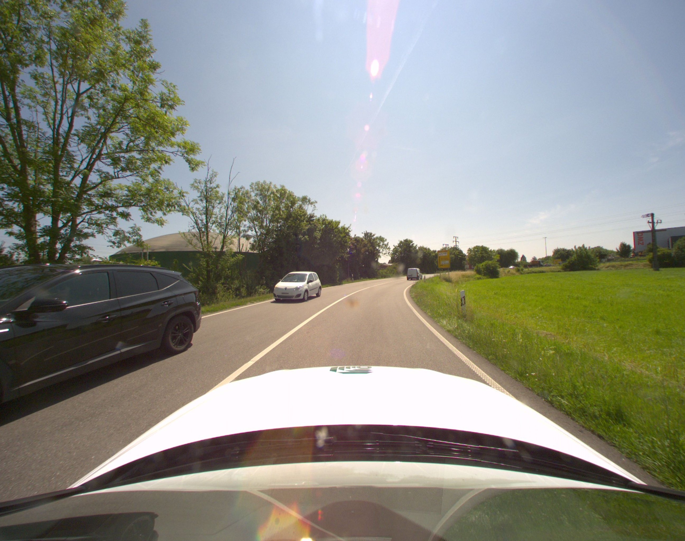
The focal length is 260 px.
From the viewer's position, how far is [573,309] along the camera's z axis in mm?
13074

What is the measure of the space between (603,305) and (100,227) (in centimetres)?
2266

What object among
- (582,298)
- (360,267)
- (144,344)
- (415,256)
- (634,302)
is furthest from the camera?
(415,256)

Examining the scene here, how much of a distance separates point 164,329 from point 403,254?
59.3 metres

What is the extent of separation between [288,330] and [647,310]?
16929mm

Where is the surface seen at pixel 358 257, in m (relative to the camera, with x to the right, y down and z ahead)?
(1.75, -1.71, 39.75)

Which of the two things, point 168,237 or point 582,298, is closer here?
point 582,298

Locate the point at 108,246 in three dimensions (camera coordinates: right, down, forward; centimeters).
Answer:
(-800, -74, 860)

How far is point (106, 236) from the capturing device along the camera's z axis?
863 cm

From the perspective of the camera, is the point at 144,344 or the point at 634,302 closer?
the point at 144,344

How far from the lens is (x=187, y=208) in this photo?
9625mm

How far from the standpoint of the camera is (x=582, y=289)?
919 inches

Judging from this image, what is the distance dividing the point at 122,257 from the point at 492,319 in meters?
13.1

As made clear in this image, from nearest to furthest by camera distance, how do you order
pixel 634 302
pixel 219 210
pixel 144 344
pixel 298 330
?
pixel 144 344 < pixel 298 330 < pixel 219 210 < pixel 634 302

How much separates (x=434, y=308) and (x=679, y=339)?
23.8ft

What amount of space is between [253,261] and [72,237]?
28.0m

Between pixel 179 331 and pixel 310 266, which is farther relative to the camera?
pixel 310 266

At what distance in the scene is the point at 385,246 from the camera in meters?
49.1

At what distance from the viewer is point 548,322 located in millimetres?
10616

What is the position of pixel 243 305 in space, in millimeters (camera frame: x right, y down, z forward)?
(-4601, 1609, 11381)

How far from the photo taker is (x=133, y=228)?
31.2 ft

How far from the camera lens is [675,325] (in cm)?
918

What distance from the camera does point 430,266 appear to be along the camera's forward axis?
243ft
